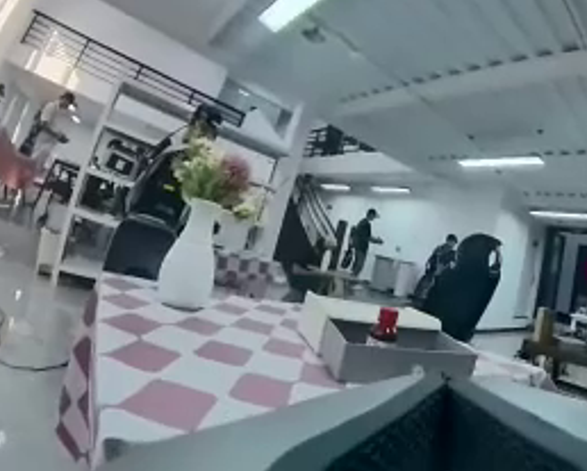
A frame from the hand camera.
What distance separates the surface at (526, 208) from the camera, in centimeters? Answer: 445.6 centimeters
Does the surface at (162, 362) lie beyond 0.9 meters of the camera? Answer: no
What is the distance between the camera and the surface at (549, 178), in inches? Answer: 163.2 inches
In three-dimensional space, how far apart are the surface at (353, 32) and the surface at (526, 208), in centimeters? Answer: 375.5 centimeters
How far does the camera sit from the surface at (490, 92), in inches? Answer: 114.3 inches
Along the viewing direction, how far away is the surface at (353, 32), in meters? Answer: 2.973 meters
